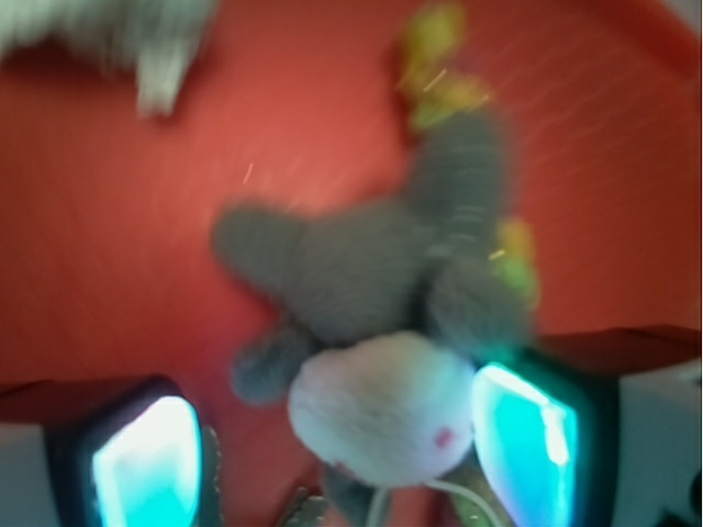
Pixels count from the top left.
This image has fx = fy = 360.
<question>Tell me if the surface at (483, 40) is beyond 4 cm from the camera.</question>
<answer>Yes</answer>
